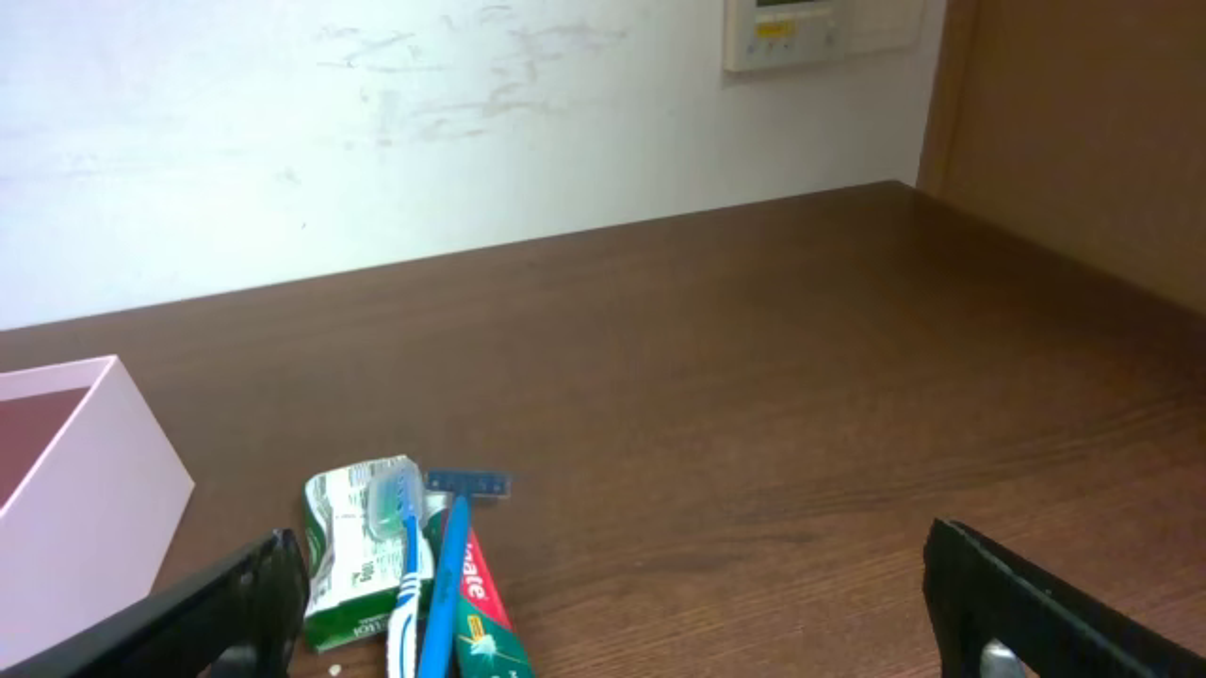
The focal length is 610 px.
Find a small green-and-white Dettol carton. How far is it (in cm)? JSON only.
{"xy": [358, 562], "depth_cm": 26.7}
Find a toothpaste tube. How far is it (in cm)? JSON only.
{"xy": [479, 648], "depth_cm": 24.3}
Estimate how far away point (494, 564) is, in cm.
29.7
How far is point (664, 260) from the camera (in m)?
0.569
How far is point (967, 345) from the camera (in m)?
0.427
